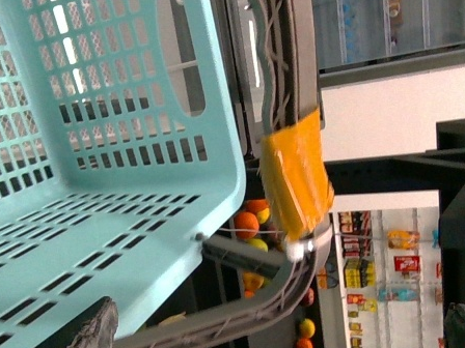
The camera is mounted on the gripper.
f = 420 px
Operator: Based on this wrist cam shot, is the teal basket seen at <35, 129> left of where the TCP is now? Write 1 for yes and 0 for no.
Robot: 1
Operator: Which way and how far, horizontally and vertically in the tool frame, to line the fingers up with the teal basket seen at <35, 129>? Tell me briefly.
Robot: You'd move 21.2 centimetres left and 5.0 centimetres down.
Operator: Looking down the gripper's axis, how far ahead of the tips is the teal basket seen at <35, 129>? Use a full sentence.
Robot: Counting only the direction the gripper points, the teal basket seen at <35, 129> is ahead of the jaw tips by 32.1 centimetres.
